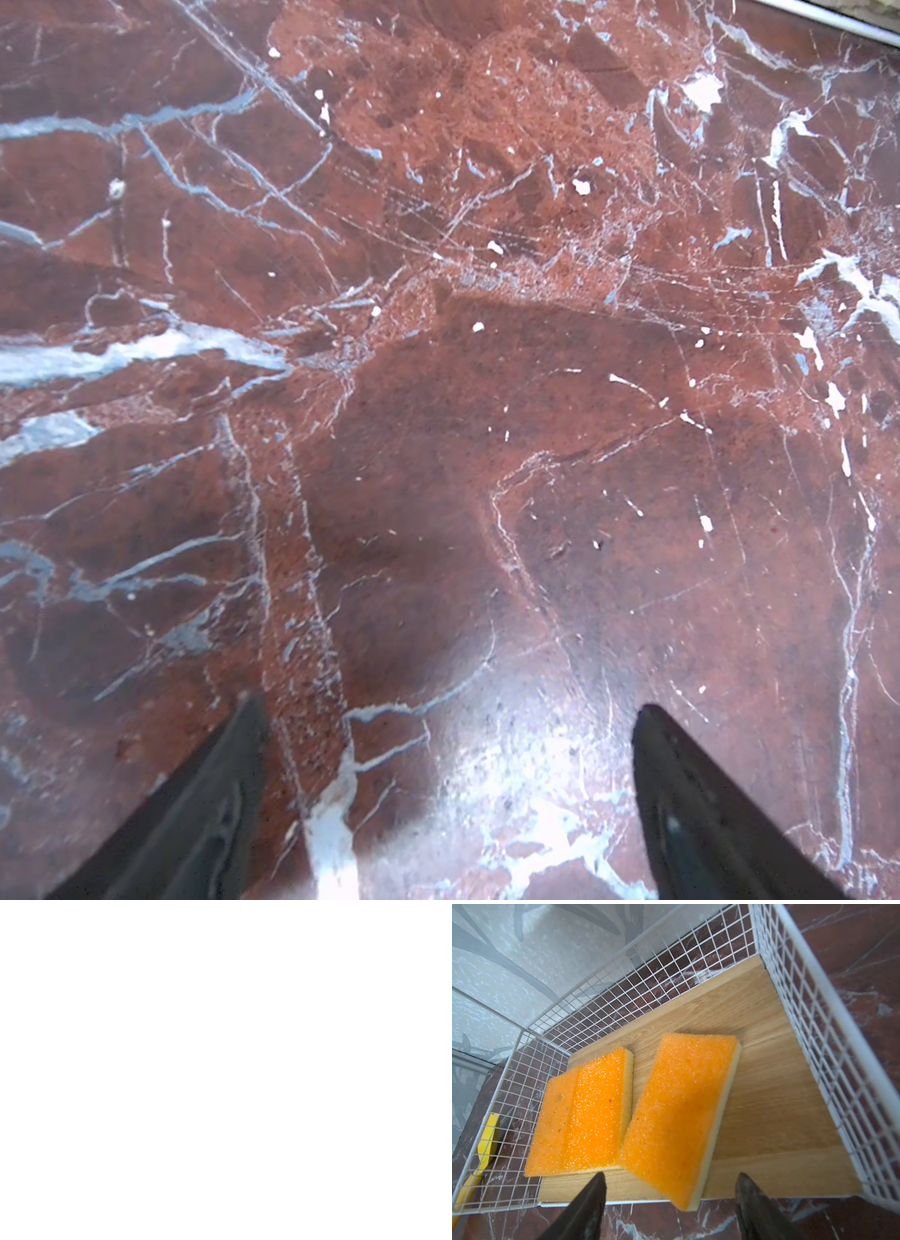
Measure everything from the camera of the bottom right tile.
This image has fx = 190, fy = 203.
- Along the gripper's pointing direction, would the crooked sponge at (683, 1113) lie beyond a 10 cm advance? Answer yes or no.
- no
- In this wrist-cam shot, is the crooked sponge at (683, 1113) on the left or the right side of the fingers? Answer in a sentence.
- Relative to the end effector, the crooked sponge at (683, 1113) falls on the right.
